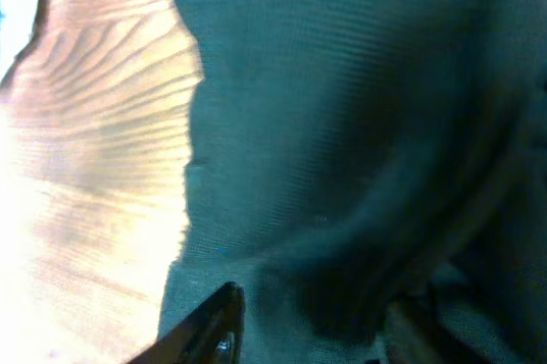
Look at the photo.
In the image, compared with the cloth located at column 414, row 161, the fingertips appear lower.
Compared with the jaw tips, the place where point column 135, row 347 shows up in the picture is lower.
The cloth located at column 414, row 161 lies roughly 0.066 m from the fingertips.
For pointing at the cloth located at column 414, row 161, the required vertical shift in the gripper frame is up.
